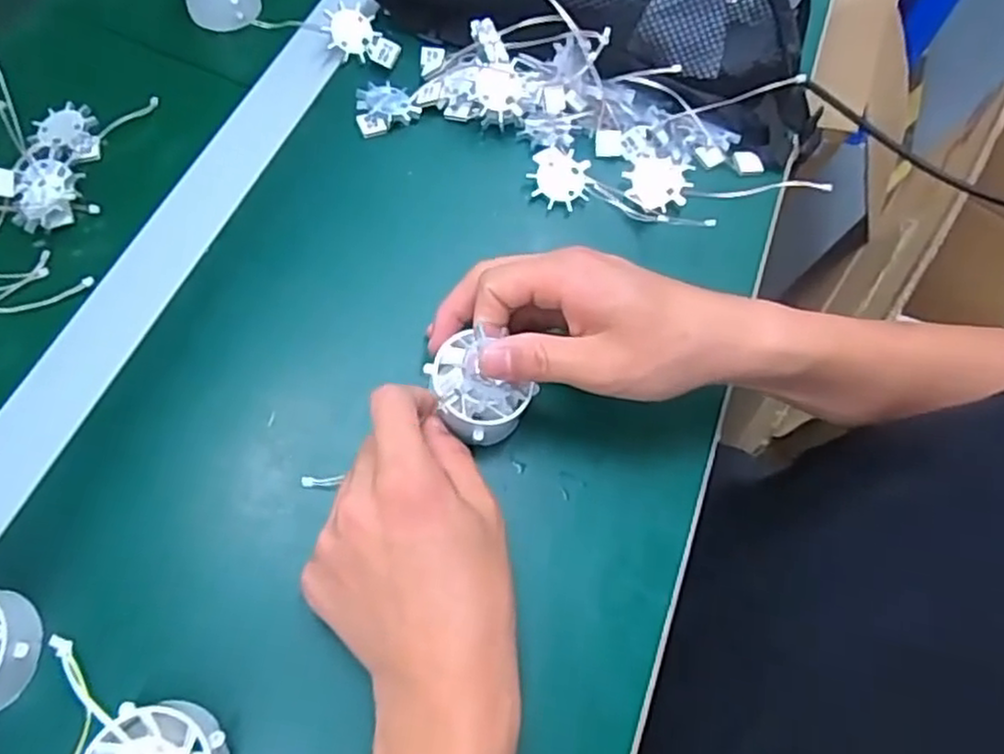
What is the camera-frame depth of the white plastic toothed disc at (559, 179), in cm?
44.0
